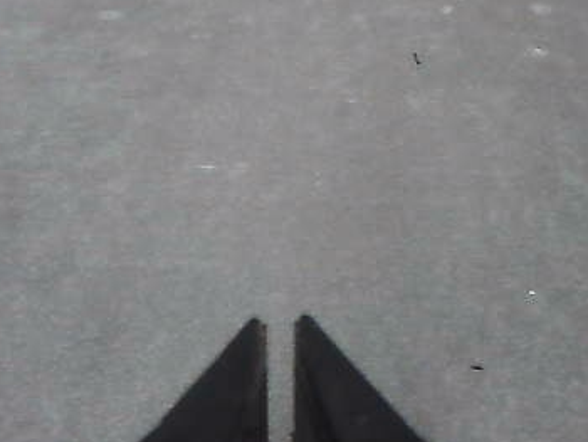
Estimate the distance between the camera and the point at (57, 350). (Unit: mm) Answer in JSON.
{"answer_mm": 281}

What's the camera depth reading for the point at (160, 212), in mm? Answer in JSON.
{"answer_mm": 346}

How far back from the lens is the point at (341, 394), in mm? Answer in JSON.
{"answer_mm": 96}

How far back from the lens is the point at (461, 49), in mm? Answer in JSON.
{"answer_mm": 483}

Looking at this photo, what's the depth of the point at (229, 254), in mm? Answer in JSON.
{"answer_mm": 324}

